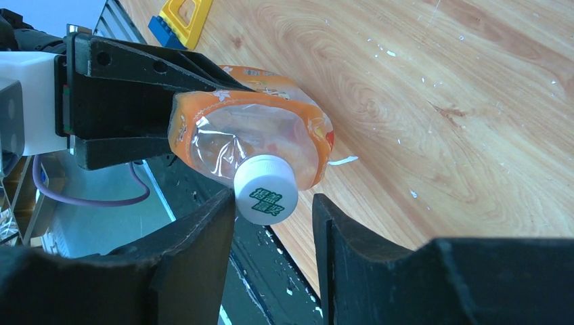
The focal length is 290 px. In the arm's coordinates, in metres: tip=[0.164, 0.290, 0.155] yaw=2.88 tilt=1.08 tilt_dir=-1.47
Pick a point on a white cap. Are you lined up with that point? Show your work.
White cap: at (264, 181)
Spot straight below the gripper: (272, 195)
Gap right in the picture: about 0.010 m, after correcting for the viewing angle (in raw pixels, the point is left of the landing spot)
Gap up in the picture: about 0.008 m
Picture right, in the arm's axes = (cos(yaw), sin(yaw)) = (cos(2.88), sin(2.88)) = (-0.966, 0.259)
Picture up, in the arm's axes = (-sin(yaw), cos(yaw)) = (-0.259, -0.966)
Move = gap right * picture right + gap up * picture up = 0.010 * (-0.966, 0.259) + 0.008 * (-0.259, -0.966) = (-0.012, -0.005) m
Target = tip + move = (0.164, 0.290) + (-0.012, -0.005) = (0.152, 0.285) m
Distance to move = sqrt((-0.012)^2 + (-0.005)^2) = 0.013 m
Lined up (within 0.02 m)? 0.013 < 0.02, so yes
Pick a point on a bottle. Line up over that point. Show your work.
Bottle: at (252, 138)
Spot straight below the gripper: (272, 195)
Gap right in the picture: about -0.010 m
Gap up in the picture: about 0.031 m
Picture right, in the arm's axes = (cos(yaw), sin(yaw)) = (cos(2.88), sin(2.88)) = (-0.966, 0.259)
Picture up, in the arm's axes = (-sin(yaw), cos(yaw)) = (-0.259, -0.966)
Move = gap right * picture right + gap up * picture up = -0.010 * (-0.966, 0.259) + 0.031 * (-0.259, -0.966) = (0.002, -0.033) m
Target = tip + move = (0.164, 0.290) + (0.002, -0.033) = (0.166, 0.257) m
Distance to move = sqrt(0.002^2 + (-0.033)^2) = 0.033 m
Lined up already (within 0.02 m)? 0.033 >= 0.02, so no
